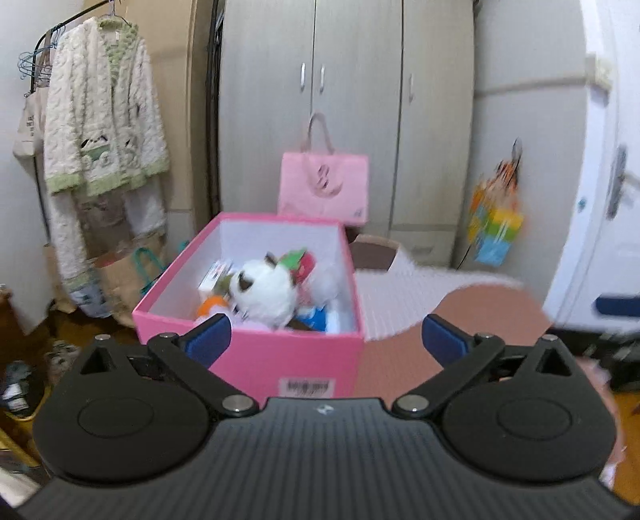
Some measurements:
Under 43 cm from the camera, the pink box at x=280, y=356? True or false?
True
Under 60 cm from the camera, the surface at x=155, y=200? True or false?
False
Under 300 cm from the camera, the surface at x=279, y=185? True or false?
True
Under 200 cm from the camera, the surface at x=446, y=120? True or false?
True
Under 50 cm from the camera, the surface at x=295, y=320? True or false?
True
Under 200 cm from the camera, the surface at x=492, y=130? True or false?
True
